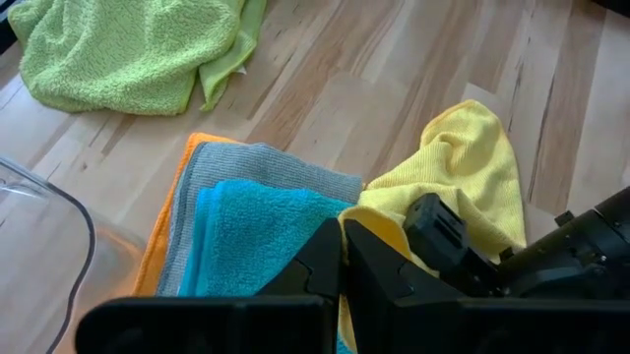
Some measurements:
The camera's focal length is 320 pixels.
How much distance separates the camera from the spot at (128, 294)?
Seen from the camera, the spot at (128, 294) lies at a depth of 24.5 cm.
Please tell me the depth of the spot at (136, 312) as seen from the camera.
The spot at (136, 312) has a depth from the camera of 3.4 cm.
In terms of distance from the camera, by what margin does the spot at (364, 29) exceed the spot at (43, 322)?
The range offset of the spot at (364, 29) beyond the spot at (43, 322) is 11.9 cm.
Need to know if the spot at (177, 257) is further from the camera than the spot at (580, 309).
yes
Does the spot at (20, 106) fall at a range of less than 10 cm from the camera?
no
